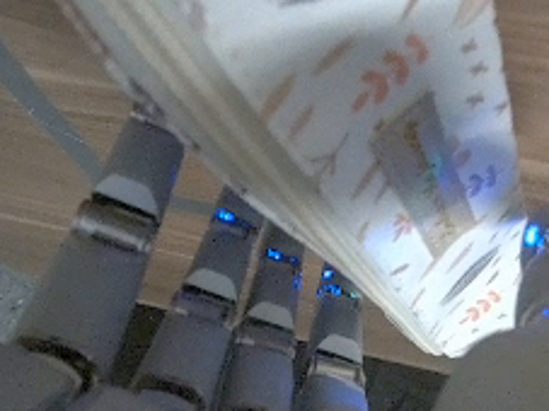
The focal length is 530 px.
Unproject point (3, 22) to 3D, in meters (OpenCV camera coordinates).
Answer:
(-0.092, -0.056, 0.215)

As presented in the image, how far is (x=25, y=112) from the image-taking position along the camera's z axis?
26.9 centimetres

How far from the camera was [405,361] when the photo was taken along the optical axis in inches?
18.42

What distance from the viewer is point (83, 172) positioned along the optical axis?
312mm

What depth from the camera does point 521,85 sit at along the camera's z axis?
15.4cm

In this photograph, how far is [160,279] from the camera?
0.456 meters

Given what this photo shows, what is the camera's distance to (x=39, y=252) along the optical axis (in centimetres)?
49.6

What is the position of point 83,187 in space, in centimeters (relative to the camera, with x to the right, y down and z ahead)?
(-10.5, -0.7, 33.1)

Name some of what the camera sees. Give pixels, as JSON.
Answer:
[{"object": "pen bag", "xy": [320, 39]}]

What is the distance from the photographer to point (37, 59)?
229 millimetres

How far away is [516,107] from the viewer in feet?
0.532
